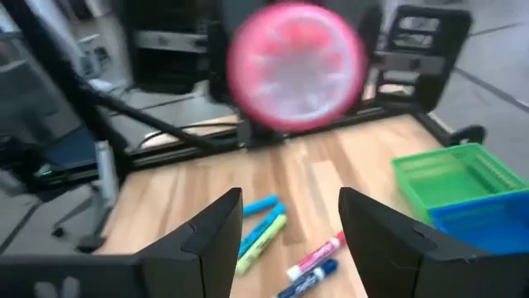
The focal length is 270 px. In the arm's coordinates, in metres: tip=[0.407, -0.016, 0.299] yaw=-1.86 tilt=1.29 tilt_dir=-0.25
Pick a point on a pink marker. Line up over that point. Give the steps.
Pink marker: at (329, 247)
Where the gripper would land: (291, 195)
Gap right in the image: about 0.043 m
Gap up in the image: about 0.161 m, ignoring height (the point only appears below the landing spot because of the viewpoint)
Image right, in the arm's axes = (cos(yaw), sin(yaw)) = (cos(-1.86), sin(-1.86)) = (-0.285, -0.958)
Image up, in the arm's axes = (-sin(yaw), cos(yaw)) = (0.958, -0.285)
Move = gap right * image right + gap up * image up = 0.043 * (-0.285, -0.958) + 0.161 * (0.958, -0.285) = (0.142, -0.087) m
Goal = tip + move = (0.407, -0.016) + (0.142, -0.087) = (0.549, -0.103) m
Length of the move = sqrt(0.142^2 + (-0.087)^2) = 0.167 m
Lined up already (within 0.02 m)? 0.167 >= 0.02, so no
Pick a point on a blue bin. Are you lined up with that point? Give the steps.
Blue bin: at (488, 222)
Where the gripper would land: (291, 195)
Gap right in the image: about 0.280 m
Gap up in the image: about 0.175 m, ignoring height (the point only appears below the landing spot because of the viewpoint)
Image right, in the arm's axes = (cos(yaw), sin(yaw)) = (cos(-1.86), sin(-1.86)) = (-0.285, -0.958)
Image up, in the arm's axes = (-sin(yaw), cos(yaw)) = (0.958, -0.285)
Move = gap right * image right + gap up * image up = 0.280 * (-0.285, -0.958) + 0.175 * (0.958, -0.285) = (0.088, -0.318) m
Goal = tip + move = (0.407, -0.016) + (0.088, -0.318) = (0.495, -0.334) m
Length of the move = sqrt(0.088^2 + (-0.318)^2) = 0.330 m
Lined up (within 0.02 m)? 0.330 >= 0.02, so no
